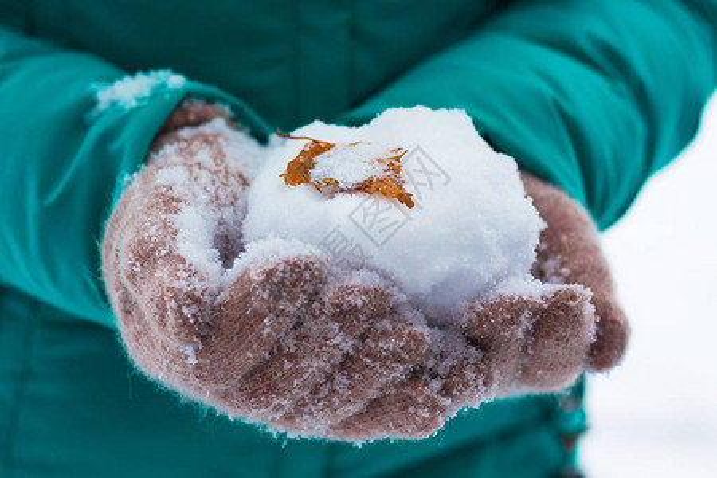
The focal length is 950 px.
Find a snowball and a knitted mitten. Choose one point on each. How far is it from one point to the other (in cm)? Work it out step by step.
Snowball: pixel (392, 235), depth ≈ 34.5 cm
Knitted mitten: pixel (246, 297), depth ≈ 31.3 cm
Gap across the image ≈ 5.3 cm
Depth gap = 34.5 - 31.3 = 3.2 cm
Straight-line distance = √(gap across the image² + depth gap²) = √(5.3² + 3.2²) = 6.2 cm
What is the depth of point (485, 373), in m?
0.340
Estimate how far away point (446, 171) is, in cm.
36.2
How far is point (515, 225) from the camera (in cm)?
35.8
